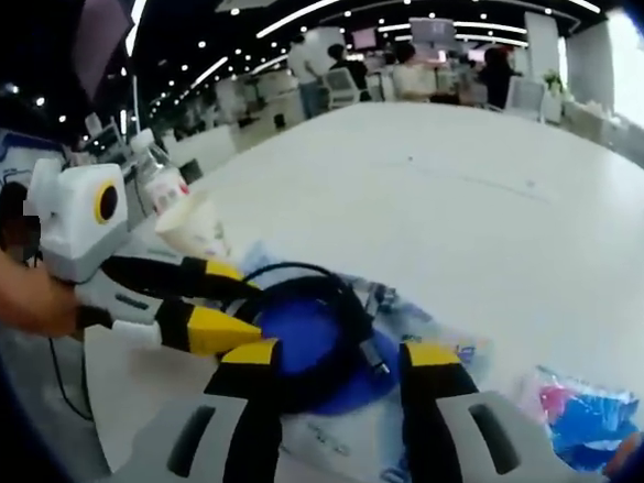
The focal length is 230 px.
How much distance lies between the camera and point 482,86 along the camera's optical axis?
1.526 metres

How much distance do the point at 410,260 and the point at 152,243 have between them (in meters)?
0.435

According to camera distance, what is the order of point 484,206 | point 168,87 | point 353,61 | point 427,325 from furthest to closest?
point 168,87 → point 353,61 → point 484,206 → point 427,325

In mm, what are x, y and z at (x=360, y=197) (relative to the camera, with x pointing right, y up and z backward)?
(49, 56, -290)

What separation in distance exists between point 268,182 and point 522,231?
1.295ft

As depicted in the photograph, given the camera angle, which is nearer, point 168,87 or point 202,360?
point 202,360

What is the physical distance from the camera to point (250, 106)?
4591 millimetres

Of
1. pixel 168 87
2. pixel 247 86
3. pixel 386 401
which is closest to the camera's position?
pixel 386 401

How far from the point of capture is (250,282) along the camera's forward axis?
20.1cm

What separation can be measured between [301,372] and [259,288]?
7.6 centimetres

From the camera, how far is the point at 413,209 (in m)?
0.245

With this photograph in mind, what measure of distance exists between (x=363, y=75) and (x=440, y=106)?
2261 mm

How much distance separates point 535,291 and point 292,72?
3.761 metres

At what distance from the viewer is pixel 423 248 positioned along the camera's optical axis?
199 mm

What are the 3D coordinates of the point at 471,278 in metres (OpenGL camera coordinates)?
(0.120, -0.030, -0.159)

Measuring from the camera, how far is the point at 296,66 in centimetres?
267.6

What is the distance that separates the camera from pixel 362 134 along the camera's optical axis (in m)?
0.505

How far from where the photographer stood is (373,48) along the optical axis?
7.636ft

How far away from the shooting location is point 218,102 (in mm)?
4265

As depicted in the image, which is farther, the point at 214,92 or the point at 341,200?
the point at 214,92

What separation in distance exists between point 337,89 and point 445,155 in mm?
2734

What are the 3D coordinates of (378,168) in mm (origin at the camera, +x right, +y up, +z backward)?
(86, 113, -343)

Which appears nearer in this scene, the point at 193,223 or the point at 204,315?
the point at 204,315
